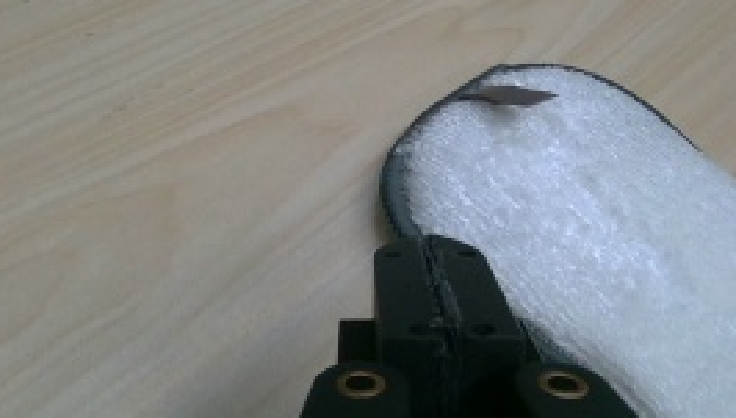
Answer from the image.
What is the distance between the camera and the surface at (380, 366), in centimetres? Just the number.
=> 7.4
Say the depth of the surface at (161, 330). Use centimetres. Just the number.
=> 14.2
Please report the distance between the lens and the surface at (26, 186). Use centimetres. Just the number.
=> 16.0
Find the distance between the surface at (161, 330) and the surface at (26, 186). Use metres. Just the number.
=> 0.057
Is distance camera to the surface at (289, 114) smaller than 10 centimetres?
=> No.
